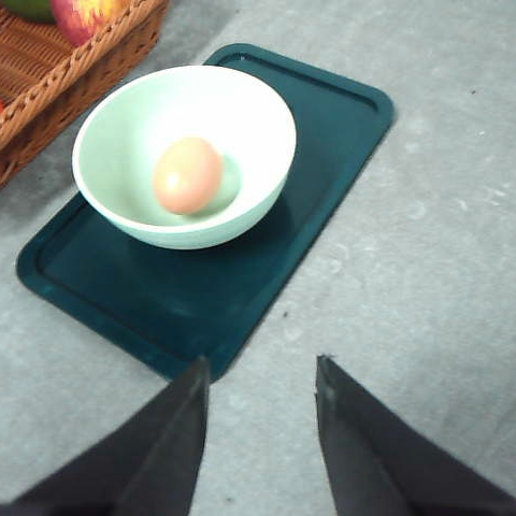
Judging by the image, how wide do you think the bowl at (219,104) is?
approximately 13.0 cm

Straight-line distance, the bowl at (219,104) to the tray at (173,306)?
approximately 14.2 cm

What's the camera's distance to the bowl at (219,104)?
approximately 33.4 cm

